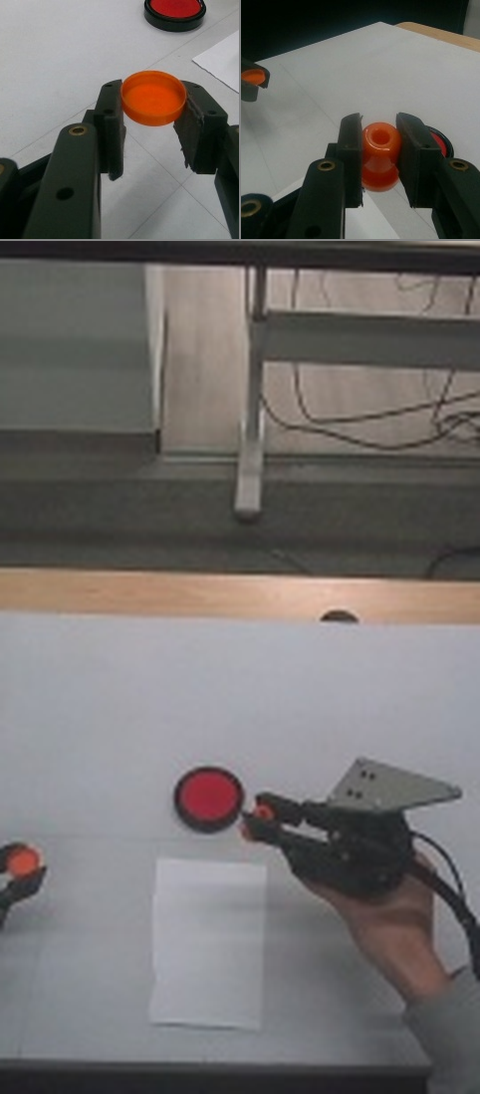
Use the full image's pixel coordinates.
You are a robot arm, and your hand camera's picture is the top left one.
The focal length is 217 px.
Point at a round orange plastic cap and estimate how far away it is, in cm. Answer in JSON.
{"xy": [153, 98], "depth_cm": 8.6}
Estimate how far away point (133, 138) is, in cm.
16.0
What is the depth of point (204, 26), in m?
0.24
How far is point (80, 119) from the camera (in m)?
0.17
